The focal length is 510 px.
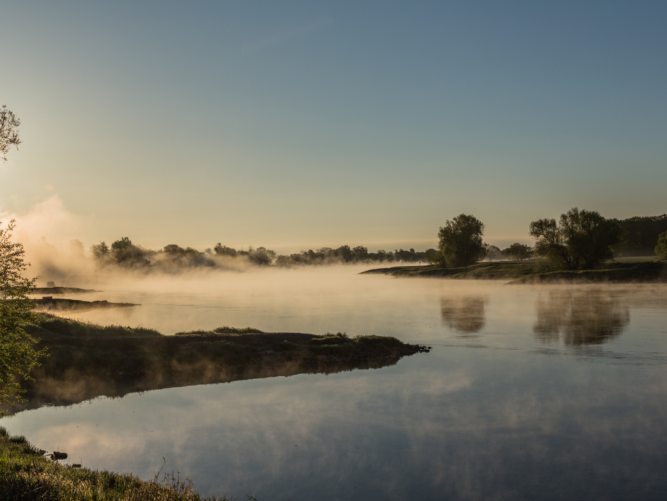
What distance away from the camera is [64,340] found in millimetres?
36208

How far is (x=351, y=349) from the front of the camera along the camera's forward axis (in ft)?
135

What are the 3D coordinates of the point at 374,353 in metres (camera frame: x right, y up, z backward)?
(3.27, -8.32, -41.13)

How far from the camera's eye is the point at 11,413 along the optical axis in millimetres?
25279

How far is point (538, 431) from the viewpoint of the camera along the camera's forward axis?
71.4 ft

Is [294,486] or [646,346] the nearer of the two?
[294,486]

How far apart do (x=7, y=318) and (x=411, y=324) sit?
49.5 m

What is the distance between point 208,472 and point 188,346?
22099 mm

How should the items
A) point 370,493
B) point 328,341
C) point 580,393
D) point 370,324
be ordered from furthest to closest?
point 370,324 → point 328,341 → point 580,393 → point 370,493

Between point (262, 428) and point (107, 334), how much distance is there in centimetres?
2319

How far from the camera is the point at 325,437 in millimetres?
21307

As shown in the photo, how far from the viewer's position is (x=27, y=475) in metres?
12.4

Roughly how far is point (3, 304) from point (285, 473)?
11.5 metres

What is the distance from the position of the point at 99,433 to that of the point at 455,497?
1530cm

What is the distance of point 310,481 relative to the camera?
55.9 feet

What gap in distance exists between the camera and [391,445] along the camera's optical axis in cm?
2028

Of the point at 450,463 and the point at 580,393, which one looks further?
the point at 580,393

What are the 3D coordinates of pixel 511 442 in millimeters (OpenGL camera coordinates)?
(7095, -7665, -20413)

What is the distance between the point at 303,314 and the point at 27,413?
166 ft

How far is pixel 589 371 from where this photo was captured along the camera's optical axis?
33941 millimetres

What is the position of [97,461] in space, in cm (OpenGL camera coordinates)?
(-873, -779, -1859)

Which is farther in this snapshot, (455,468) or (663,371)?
(663,371)

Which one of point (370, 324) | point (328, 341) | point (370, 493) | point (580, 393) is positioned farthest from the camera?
point (370, 324)
